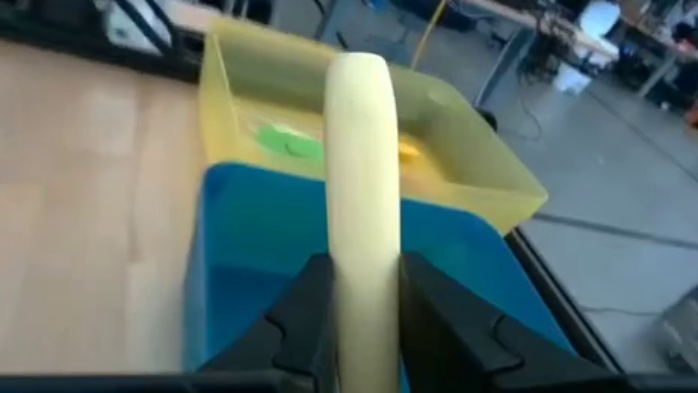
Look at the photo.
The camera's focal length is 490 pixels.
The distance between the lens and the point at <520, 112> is 154.9 inches.
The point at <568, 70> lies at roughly 176.6 inches from the camera.
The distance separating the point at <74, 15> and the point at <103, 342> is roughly 10.6 inches.
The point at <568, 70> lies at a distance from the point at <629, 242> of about 83.8 inches.
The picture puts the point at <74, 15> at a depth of 14.1 inches.
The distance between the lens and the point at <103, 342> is 8.3 inches.
